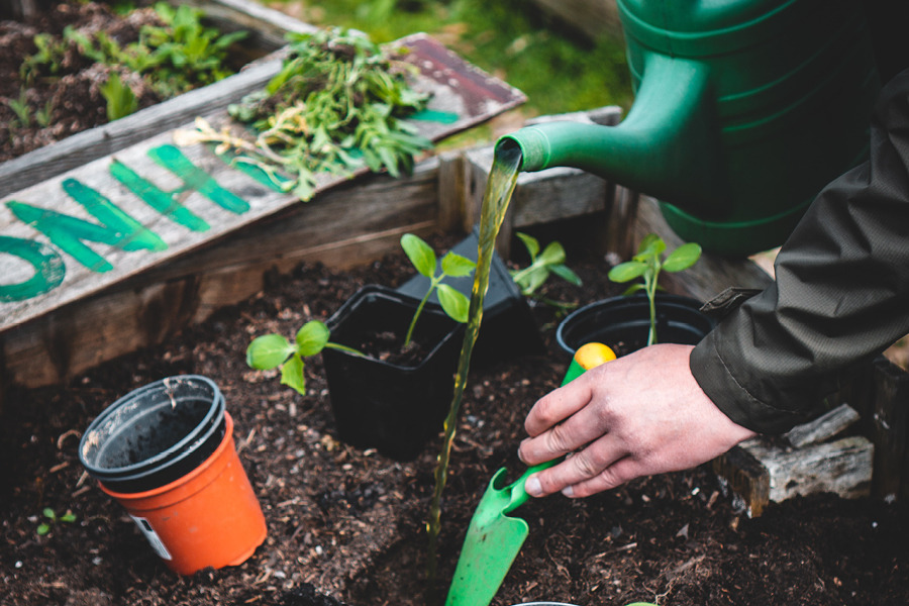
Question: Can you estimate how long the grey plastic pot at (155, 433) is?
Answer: Probably 4.0 in.

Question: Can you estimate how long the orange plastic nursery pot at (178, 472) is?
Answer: Probably 5.2 in.

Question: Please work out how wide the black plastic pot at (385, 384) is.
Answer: I'd estimate 3.7 in.

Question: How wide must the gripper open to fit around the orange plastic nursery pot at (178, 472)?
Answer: I'd say 3.3 in.

